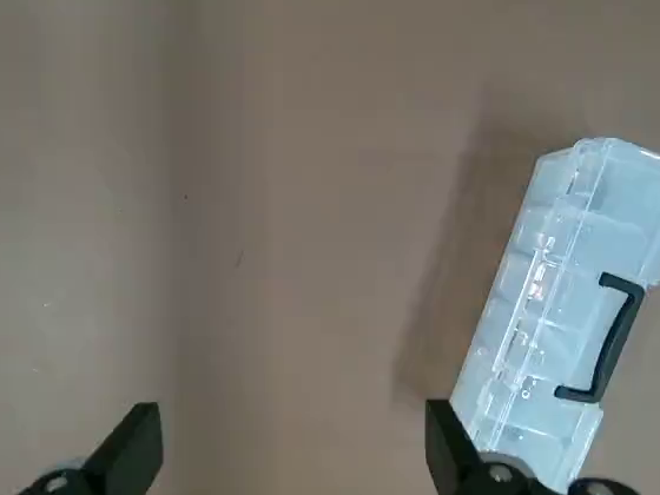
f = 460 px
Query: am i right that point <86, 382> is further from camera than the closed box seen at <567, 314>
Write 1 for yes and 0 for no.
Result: 1
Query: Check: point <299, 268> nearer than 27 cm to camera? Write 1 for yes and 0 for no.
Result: 0
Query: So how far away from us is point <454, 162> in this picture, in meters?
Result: Roughly 0.528 m.
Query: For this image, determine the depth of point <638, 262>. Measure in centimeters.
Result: Maybe 44.9 cm.
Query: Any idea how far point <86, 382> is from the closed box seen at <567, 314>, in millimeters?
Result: Around 580 mm.
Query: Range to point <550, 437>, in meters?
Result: It's about 0.492 m away.
